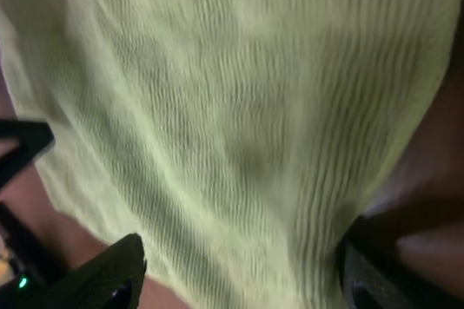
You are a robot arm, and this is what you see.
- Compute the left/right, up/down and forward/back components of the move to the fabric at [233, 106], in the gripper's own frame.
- 0.1 in to the left, then 1.8 in up, then 0.9 in forward.
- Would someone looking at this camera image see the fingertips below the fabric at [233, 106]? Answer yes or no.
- Yes.
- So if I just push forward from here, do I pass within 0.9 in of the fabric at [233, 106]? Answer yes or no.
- No.
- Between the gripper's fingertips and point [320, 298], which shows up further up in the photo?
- The gripper's fingertips.
